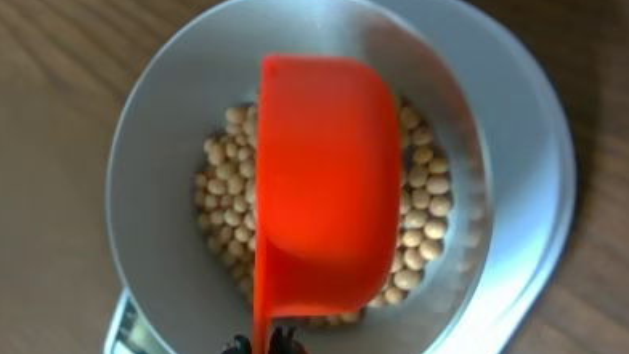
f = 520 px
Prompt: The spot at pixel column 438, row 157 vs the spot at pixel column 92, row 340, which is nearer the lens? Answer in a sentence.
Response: Between the spot at pixel column 438, row 157 and the spot at pixel column 92, row 340, the one that comes first in depth is the spot at pixel column 438, row 157.

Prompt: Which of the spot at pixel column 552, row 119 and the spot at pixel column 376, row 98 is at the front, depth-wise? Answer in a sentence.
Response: Of the spot at pixel column 552, row 119 and the spot at pixel column 376, row 98, the shallower in depth is the spot at pixel column 376, row 98.

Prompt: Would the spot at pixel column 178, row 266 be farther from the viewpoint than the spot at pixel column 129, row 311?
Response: no

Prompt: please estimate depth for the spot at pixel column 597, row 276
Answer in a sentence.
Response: In this image, the depth of the spot at pixel column 597, row 276 is roughly 194 mm.

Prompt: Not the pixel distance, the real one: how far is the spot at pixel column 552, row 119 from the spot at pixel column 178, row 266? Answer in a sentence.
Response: The spot at pixel column 552, row 119 and the spot at pixel column 178, row 266 sit about 131 mm from each other.

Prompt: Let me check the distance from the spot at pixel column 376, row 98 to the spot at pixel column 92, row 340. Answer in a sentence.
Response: The actual distance between the spot at pixel column 376, row 98 and the spot at pixel column 92, row 340 is close to 248 mm.

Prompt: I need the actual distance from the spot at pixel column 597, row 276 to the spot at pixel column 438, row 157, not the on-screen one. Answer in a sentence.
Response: Measured point to point, the spot at pixel column 597, row 276 and the spot at pixel column 438, row 157 are 77 mm apart.

